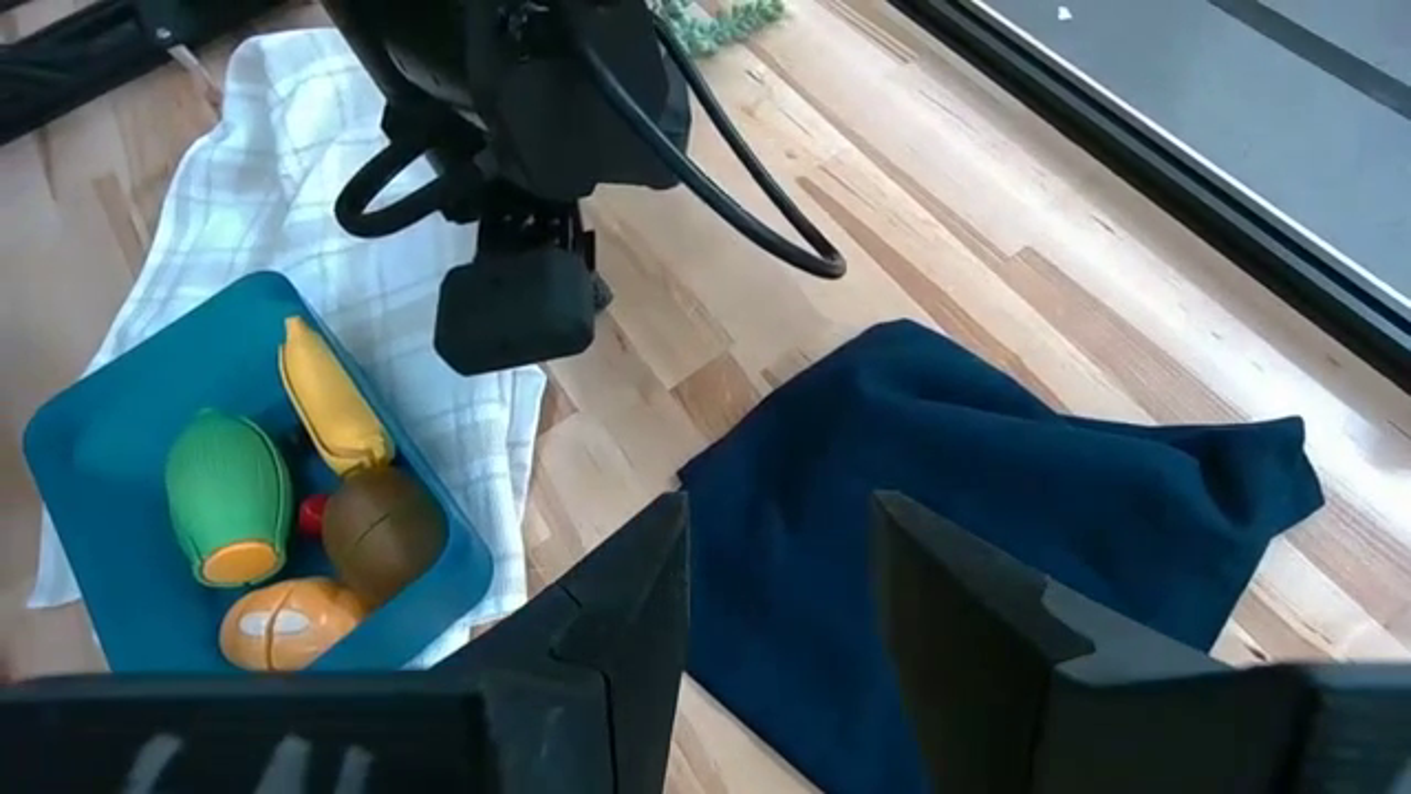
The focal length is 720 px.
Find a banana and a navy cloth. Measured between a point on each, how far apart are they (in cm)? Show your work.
Banana: pixel (349, 437), depth: about 32.1 cm
Navy cloth: pixel (1143, 510), depth: about 29.5 cm
Difference across the image: about 34.3 cm
Depth difference = 32.1 - 29.5 = 2.6 cm
Total distance = sqrt(difference across the image^2 + depth difference^2) = sqrt(34.3^2 + 2.6^2) = 34.4 cm
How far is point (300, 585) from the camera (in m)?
0.30
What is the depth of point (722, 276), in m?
0.40
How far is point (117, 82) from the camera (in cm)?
53.4
